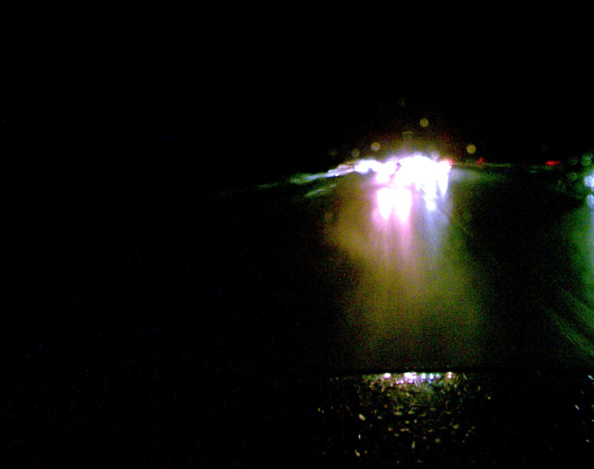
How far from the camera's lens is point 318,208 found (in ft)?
50.9

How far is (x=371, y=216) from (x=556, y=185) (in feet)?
29.7

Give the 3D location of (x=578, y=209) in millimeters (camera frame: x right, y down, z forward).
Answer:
(8271, -564, 10706)

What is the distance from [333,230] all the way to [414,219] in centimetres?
241

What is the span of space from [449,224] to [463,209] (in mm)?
2861

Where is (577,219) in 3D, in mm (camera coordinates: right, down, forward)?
(6964, -216, 9093)

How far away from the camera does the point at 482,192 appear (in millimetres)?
17637

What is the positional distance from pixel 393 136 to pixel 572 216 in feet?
217

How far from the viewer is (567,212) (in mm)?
10353

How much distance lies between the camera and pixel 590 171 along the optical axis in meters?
13.7

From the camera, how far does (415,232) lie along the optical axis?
9.33 m

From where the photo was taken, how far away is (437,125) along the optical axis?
70264 millimetres

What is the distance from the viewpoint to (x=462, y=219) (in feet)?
34.8

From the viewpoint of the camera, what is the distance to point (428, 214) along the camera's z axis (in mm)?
11843

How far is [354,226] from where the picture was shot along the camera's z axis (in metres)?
10.8

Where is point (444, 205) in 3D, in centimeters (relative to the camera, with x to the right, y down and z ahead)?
(519, -90, 1387)
